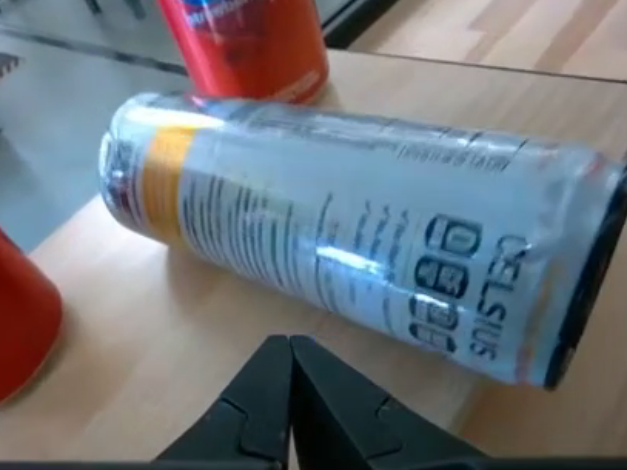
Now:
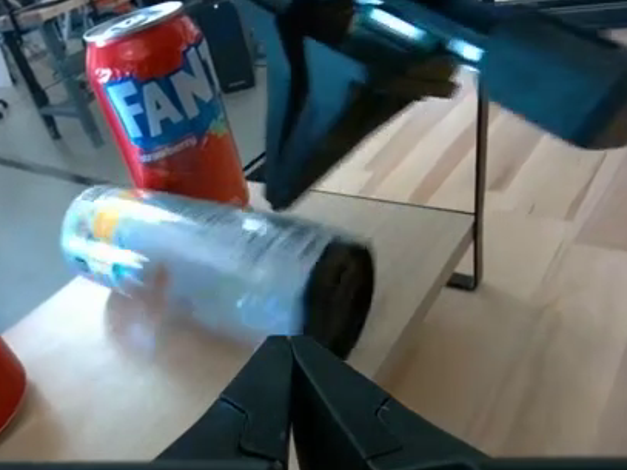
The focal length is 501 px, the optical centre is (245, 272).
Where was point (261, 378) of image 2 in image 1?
on the gripper
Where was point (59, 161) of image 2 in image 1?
[100, 37]
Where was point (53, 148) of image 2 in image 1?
[93, 23]
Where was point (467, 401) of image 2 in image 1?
[626, 348]
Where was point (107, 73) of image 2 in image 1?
out of view
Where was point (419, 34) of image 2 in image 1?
out of view
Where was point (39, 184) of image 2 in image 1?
[82, 63]
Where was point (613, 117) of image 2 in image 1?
moved
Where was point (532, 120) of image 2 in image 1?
moved
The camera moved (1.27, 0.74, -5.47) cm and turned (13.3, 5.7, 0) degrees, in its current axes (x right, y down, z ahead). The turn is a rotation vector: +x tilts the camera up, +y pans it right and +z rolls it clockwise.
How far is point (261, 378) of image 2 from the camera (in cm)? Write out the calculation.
Same point in image 1: it moves with the camera, so can't triangulate
Estimated depth ≈ 8.2 cm
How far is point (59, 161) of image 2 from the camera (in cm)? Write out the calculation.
Same point in image 1: (100, 37)
Lens distortion: small
With the camera's turn undone = (100, 37) rotated by (-13.3, -5.7, 0) degrees = (58, 162)
Shift in x = 58 - 59 = -1 px, too small to triangulate
Estimated depth ≈ 334.8 cm
